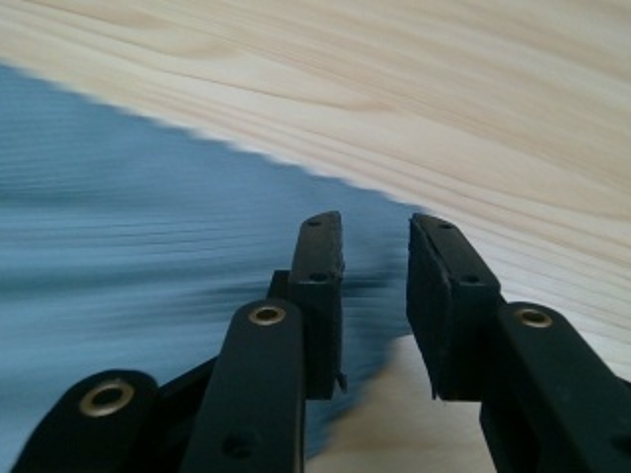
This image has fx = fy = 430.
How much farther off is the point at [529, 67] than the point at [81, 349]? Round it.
The point at [529, 67] sits 0.05 metres further back.

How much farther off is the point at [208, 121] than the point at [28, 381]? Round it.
The point at [208, 121] sits 0.04 metres further back.

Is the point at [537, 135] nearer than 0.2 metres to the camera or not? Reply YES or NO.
YES

